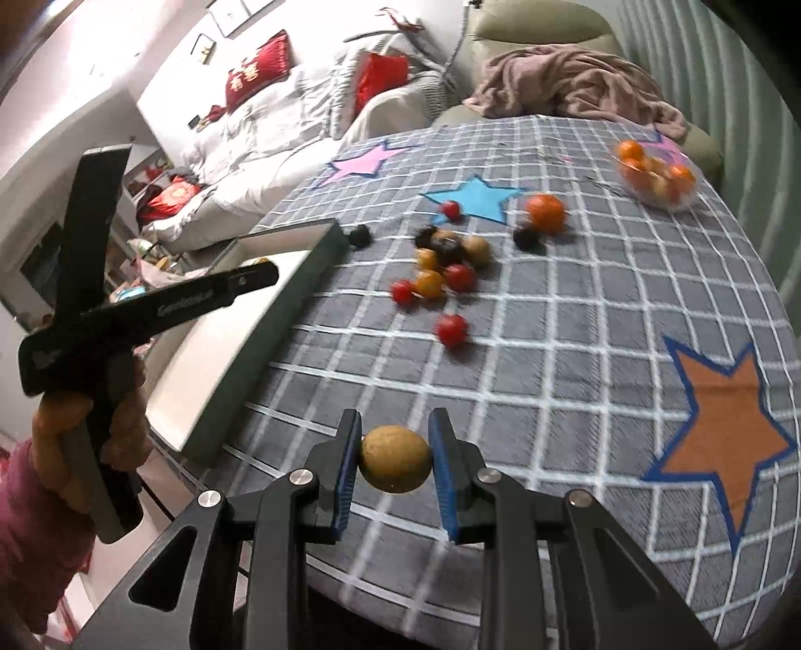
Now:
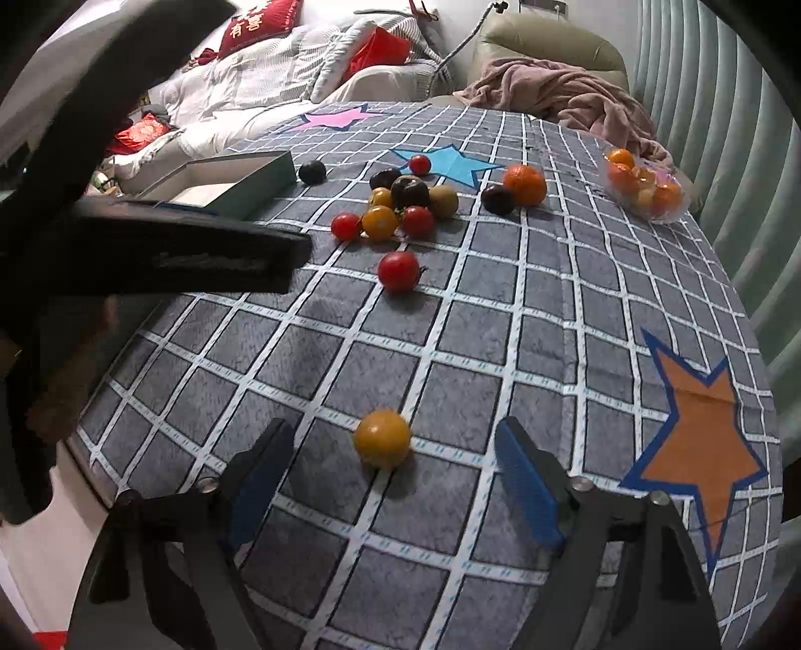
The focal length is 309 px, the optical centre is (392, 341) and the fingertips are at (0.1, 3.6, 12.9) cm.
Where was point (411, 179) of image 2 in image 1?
[448, 237]
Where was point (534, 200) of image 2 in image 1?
[558, 228]
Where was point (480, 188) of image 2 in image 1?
[508, 222]
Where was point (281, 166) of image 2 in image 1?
[332, 235]
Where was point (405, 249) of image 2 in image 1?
[454, 305]
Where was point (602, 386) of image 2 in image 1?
[625, 399]
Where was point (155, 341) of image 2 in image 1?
[263, 411]
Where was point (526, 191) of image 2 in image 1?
[549, 222]
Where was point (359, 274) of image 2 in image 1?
[420, 334]
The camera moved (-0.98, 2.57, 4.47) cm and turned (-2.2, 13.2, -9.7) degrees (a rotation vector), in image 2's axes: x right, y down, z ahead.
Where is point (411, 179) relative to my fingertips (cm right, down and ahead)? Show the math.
Same point in image 1: (448, 237)
Lens distortion: too large to triangulate
Depth ~ 19.6 cm
Right of the camera ~ 1.3 cm
Down from the camera ~ -11.4 cm
From the fingertips = (right, down, depth) - fingertips = (1.3, -11.4, 19.6) - (0.1, 3.6, 12.9) = (1.2, -15.0, 6.7) cm
Is that point where the fingertips would close? no
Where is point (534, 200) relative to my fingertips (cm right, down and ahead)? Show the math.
Same point in image 1: (558, 228)
Lens distortion: too large to triangulate
Depth ~ 21.6 cm
Right of the camera ~ 11.7 cm
Down from the camera ~ -11.7 cm
From the fingertips = (right, down, depth) - fingertips = (11.7, -11.7, 21.6) - (0.1, 3.6, 12.9) = (11.6, -15.3, 8.7) cm
Is that point where the fingertips would close? no
